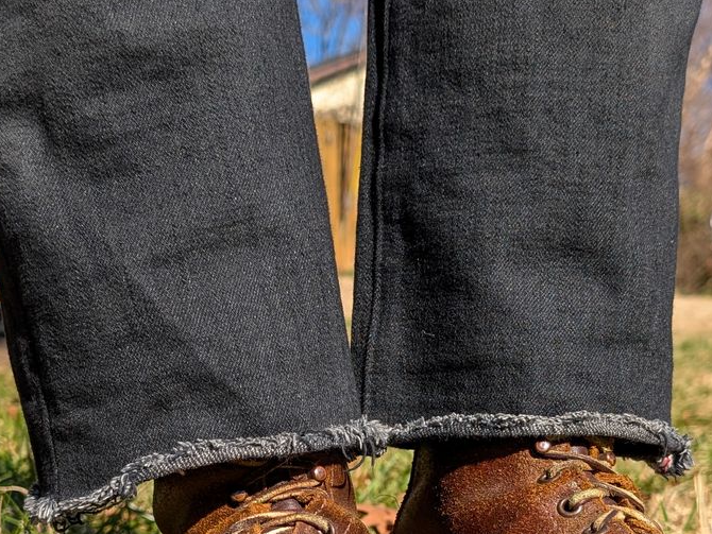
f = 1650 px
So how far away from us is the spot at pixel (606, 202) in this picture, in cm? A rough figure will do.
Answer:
Roughly 66 centimetres from the viewpoint.
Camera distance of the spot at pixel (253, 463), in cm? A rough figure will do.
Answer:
Close to 65 centimetres.
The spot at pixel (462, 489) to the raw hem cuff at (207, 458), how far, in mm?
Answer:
The distance is about 107 millimetres.
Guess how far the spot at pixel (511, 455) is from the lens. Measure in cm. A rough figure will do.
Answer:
Around 67 centimetres.
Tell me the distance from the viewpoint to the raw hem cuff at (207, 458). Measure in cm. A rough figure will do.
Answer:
That's 63 centimetres.
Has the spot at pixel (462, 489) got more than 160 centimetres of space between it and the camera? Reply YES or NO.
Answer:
NO
